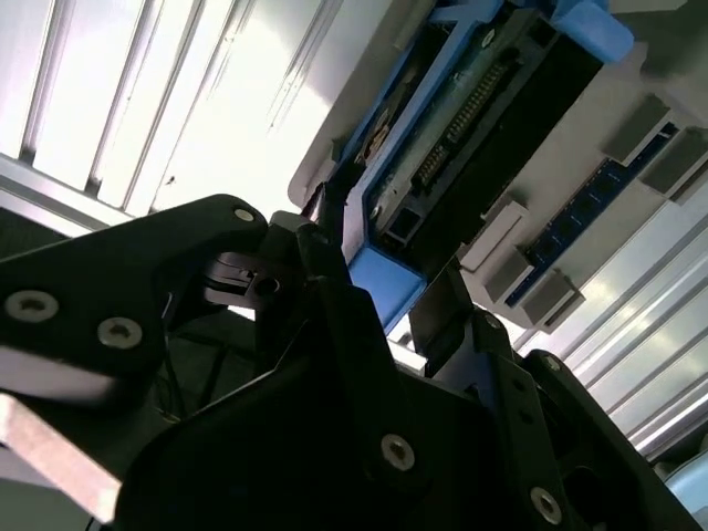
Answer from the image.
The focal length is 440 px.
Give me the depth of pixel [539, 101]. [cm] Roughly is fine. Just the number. 10
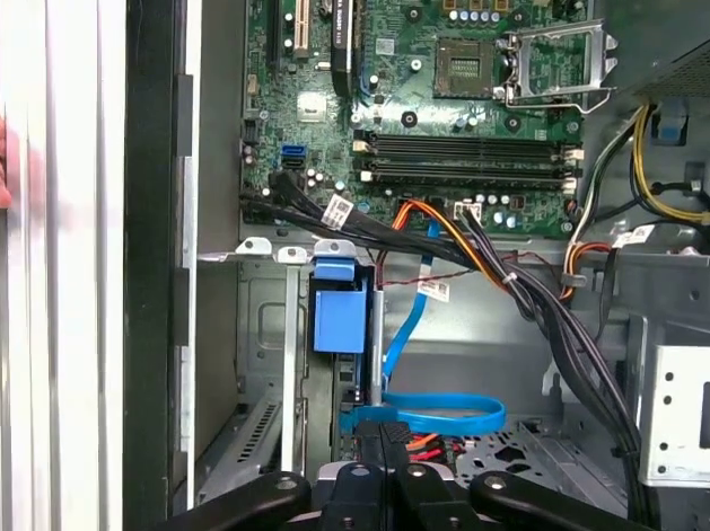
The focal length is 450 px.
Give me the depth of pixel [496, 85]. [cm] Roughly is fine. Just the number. 32
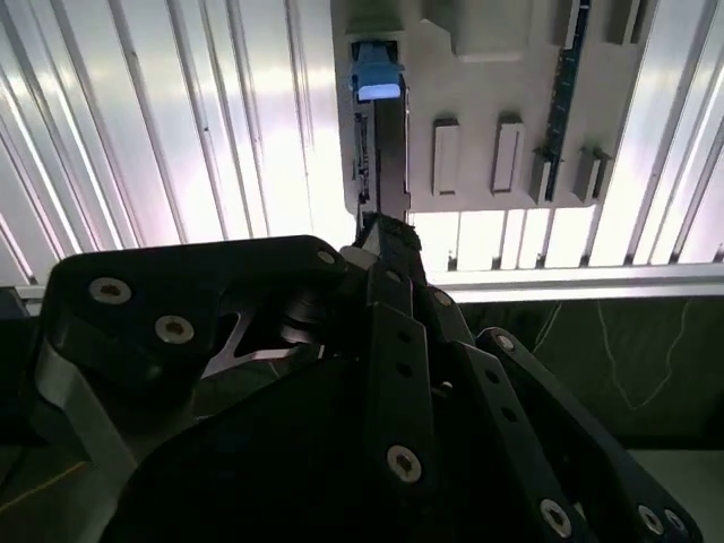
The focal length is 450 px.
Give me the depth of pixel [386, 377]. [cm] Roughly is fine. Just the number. 8
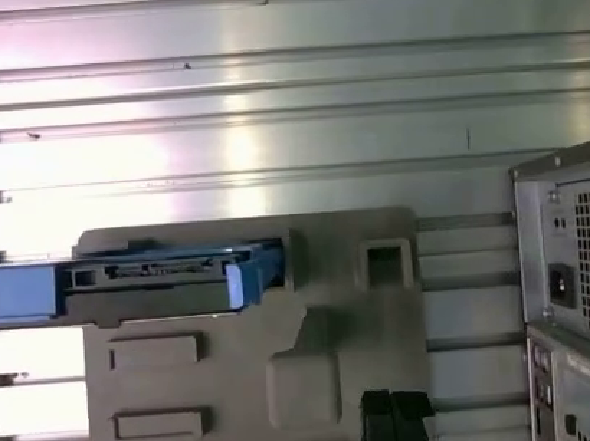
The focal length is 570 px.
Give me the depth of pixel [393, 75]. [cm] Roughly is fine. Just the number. 37
